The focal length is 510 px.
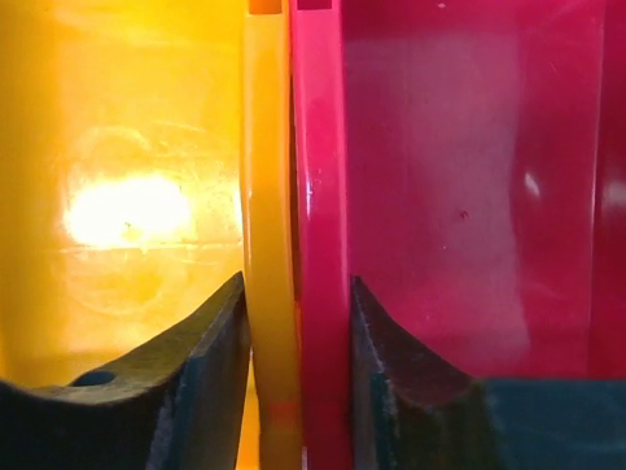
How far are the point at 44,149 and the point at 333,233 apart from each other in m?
0.130

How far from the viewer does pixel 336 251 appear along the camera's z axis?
11.1 cm

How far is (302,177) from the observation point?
0.109m

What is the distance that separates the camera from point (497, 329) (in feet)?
0.659

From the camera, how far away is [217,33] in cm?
17.9

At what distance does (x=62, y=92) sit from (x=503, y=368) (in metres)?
0.196

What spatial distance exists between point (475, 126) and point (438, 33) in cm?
3.6

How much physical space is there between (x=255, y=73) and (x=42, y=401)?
0.084 meters

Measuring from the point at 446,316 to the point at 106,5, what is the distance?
0.169 meters

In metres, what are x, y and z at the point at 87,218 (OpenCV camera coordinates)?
(-0.084, -0.006, 0.190)

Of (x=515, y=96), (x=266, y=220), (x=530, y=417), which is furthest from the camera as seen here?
(x=515, y=96)

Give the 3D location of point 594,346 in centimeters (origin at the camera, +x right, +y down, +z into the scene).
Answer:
(11.3, 4.4, 20.3)

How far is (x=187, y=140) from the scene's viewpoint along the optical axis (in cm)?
18.5

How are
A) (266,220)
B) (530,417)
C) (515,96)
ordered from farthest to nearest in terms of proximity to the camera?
(515,96)
(266,220)
(530,417)

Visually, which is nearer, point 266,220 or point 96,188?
point 266,220

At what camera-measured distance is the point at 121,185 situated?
0.188 meters

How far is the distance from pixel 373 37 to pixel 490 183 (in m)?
0.070

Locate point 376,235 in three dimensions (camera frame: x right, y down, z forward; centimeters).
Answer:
(2.4, 0.0, 19.3)

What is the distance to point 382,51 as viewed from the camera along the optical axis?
181mm

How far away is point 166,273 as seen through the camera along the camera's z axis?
0.193 m

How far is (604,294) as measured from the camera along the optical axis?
7.80 inches

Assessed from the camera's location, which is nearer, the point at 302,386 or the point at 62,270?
the point at 302,386

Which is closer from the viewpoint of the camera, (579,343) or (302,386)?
(302,386)
